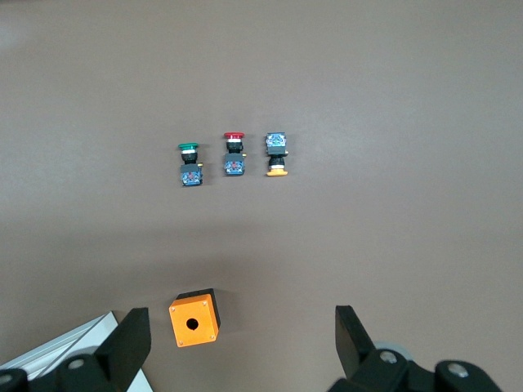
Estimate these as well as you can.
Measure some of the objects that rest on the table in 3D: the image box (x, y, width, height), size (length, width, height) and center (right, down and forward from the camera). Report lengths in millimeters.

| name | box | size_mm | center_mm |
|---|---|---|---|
| orange box | [169, 288, 52, 59] | [86, 83, 63] | [-119, 223, 597] |

